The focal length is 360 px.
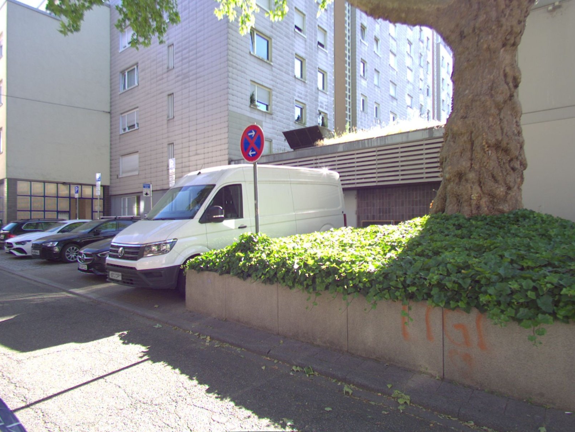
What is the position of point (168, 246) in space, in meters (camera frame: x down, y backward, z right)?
(0.51, -6.09, -2.06)

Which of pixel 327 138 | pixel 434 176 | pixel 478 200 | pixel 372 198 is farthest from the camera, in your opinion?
pixel 327 138

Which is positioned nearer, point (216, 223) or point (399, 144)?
point (216, 223)

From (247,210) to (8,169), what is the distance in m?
19.7

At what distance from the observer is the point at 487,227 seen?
5665 mm

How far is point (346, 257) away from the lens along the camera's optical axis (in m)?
4.23

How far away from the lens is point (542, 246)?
4.09 meters

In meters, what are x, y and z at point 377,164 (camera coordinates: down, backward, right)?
(-1.96, -14.20, 3.51)

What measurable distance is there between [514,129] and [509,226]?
1785 millimetres

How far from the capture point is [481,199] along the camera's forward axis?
651 cm

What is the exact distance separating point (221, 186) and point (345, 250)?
3043 millimetres

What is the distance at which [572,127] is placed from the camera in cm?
950

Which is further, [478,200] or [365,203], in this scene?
[365,203]

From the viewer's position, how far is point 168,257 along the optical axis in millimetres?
6005

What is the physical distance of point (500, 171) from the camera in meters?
6.40

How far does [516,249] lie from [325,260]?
6.69 feet

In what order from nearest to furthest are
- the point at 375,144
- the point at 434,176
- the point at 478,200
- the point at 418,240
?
the point at 418,240 → the point at 478,200 → the point at 434,176 → the point at 375,144

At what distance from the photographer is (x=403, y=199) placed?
515 inches

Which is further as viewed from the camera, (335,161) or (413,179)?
(335,161)

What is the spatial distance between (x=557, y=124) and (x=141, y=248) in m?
10.6

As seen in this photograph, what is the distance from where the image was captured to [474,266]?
3.56m

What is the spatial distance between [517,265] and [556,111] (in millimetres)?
8676

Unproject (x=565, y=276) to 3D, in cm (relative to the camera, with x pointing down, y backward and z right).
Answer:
(47, -295, 219)
